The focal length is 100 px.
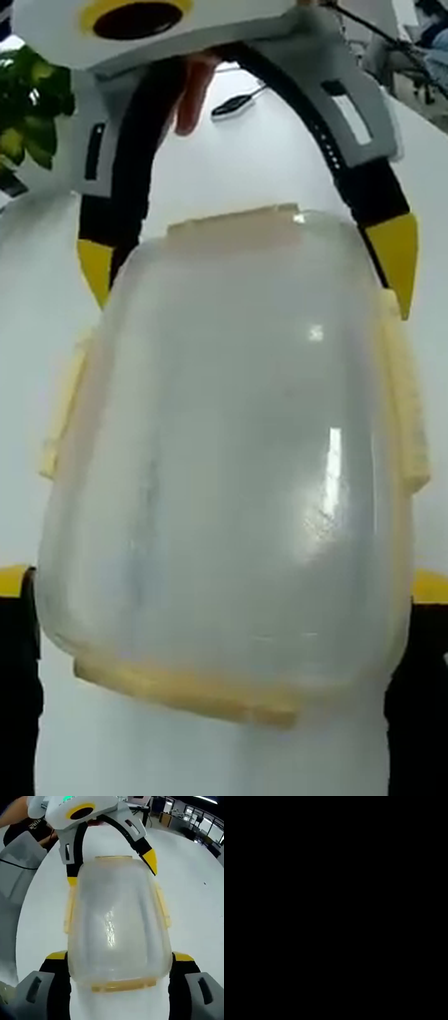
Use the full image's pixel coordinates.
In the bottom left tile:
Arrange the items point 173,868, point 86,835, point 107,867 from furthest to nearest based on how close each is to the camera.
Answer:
1. point 86,835
2. point 173,868
3. point 107,867

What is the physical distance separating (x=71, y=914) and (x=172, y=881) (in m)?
0.246

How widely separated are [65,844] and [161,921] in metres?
0.168

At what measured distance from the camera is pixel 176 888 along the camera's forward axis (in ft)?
0.681

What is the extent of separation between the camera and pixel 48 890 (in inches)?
8.29

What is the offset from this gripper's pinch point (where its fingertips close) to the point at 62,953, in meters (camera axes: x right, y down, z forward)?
(-0.076, -0.007, -0.033)

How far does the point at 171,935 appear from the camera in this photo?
157 mm

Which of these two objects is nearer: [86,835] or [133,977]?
[133,977]

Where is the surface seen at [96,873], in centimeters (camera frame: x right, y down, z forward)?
(-2.2, -5.0, 13.6)

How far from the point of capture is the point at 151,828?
1.461 feet

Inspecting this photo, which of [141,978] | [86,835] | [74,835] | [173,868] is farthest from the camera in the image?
[86,835]

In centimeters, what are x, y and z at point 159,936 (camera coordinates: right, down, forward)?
(5.2, 3.1, 9.6)

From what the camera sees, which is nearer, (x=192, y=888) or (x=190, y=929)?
(x=190, y=929)

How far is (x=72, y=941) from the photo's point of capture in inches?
3.77

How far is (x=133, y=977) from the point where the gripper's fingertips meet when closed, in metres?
0.048

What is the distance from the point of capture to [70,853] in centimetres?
12.2

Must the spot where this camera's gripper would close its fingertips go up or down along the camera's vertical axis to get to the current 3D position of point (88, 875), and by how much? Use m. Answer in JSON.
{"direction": "up", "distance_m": 0.104}

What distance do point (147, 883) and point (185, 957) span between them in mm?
107

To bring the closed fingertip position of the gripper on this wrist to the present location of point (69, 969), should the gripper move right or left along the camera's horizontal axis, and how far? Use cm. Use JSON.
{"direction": "left", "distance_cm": 6.4}

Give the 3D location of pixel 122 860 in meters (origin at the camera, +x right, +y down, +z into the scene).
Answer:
(0.017, -0.078, 0.146)

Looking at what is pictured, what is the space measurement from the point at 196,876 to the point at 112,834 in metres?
0.380

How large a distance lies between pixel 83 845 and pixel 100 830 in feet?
0.599

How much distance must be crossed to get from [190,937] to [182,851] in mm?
399

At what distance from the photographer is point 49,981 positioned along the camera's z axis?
0.047 m

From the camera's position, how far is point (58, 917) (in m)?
0.178

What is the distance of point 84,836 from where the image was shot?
35.4 cm

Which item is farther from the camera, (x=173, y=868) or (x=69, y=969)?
(x=173, y=868)
